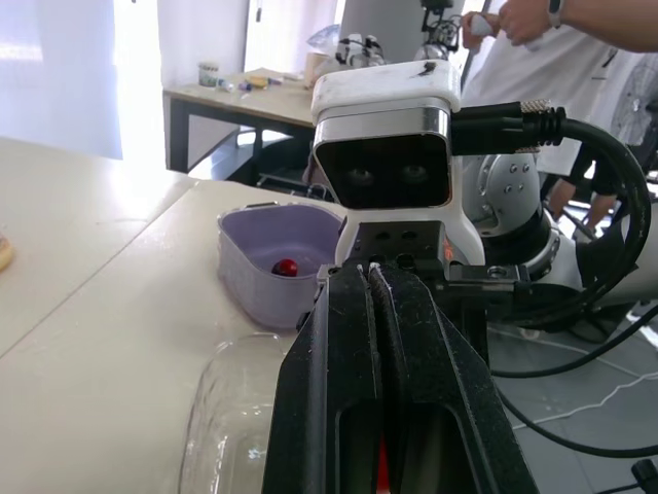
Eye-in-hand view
The camera sees the spot at <636, 255> at a depth of 13.9 centimetres.
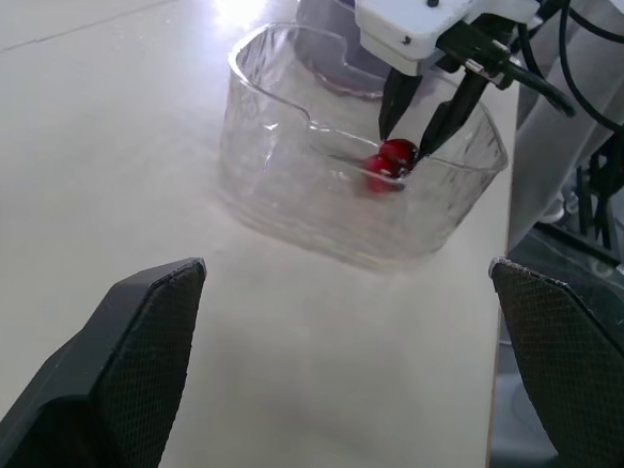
The camera sees the cherries at <396, 154> at a depth of 30.1 centimetres.
